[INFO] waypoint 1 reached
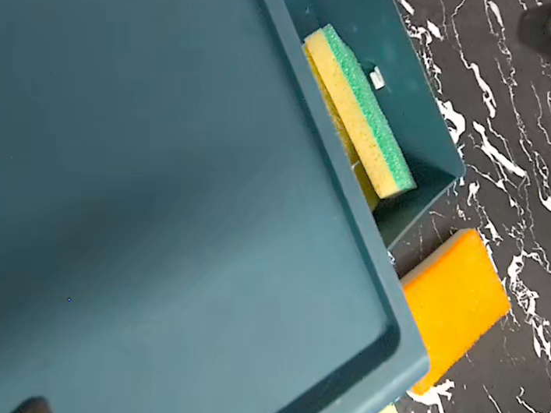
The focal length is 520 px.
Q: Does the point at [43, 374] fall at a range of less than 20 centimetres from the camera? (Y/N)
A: Y
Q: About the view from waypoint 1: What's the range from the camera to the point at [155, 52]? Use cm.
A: 14.2
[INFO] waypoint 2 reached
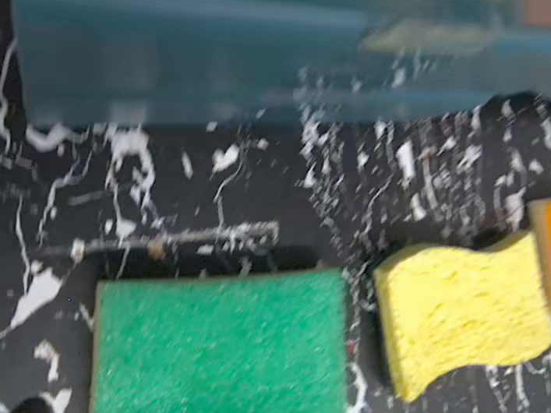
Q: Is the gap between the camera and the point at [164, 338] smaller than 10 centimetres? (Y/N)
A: N
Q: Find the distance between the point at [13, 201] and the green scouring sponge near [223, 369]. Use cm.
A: 11.1
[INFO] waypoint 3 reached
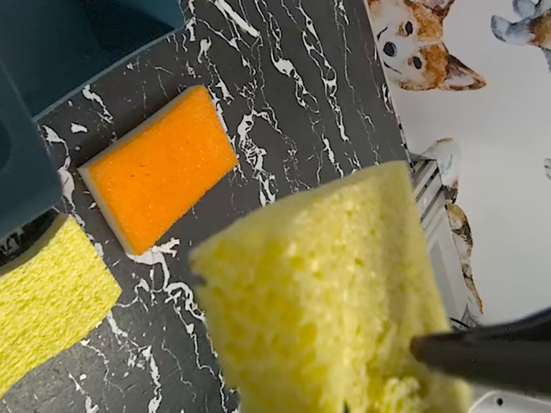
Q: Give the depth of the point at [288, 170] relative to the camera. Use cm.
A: 52.1
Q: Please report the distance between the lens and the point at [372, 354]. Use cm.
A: 10.9
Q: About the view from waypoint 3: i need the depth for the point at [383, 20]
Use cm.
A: 69.7
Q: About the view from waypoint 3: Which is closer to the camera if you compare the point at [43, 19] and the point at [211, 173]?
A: point at [43, 19]
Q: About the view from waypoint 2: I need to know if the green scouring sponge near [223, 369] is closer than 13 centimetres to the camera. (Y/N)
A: N
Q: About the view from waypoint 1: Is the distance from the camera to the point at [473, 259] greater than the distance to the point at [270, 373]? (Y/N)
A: Y
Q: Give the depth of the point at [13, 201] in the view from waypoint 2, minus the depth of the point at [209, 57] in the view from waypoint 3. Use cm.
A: -21.4
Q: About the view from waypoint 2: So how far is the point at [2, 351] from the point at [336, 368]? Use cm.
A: 14.5
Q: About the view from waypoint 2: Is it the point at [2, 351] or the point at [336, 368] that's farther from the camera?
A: point at [336, 368]
